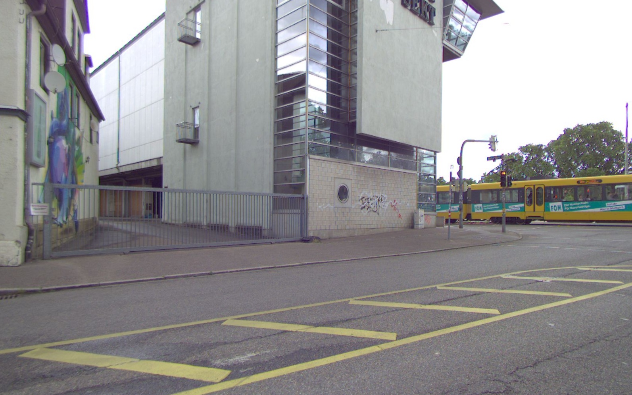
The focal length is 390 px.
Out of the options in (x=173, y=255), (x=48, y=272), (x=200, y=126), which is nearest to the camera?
(x=48, y=272)

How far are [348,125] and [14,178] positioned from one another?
47.2 feet

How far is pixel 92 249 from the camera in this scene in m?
11.1

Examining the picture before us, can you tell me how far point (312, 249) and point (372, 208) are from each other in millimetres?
8572

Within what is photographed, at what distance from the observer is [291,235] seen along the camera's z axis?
16747 millimetres

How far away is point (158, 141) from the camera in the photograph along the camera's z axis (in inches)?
1240

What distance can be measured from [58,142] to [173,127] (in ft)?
41.1

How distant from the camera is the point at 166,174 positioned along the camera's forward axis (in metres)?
26.9

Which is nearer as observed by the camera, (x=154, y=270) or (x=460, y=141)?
(x=154, y=270)

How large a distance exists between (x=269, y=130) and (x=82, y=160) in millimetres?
9233

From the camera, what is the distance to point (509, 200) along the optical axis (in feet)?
107

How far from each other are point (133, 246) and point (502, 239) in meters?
14.3

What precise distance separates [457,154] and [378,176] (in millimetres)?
8026

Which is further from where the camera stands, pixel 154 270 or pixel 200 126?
pixel 200 126

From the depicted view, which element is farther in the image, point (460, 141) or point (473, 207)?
point (473, 207)

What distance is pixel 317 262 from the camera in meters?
10.7

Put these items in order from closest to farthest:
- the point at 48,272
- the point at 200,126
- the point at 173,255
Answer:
the point at 48,272
the point at 173,255
the point at 200,126

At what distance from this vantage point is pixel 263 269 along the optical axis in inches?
369

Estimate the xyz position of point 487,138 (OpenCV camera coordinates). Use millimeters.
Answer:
(13235, -4351, 30513)

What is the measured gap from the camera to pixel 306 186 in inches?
697

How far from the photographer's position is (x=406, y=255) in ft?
39.0

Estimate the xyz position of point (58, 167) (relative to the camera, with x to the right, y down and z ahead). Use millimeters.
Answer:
(-9326, -1030, 13973)

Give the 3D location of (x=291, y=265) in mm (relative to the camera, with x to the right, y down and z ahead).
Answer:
(-611, 1666, 9881)
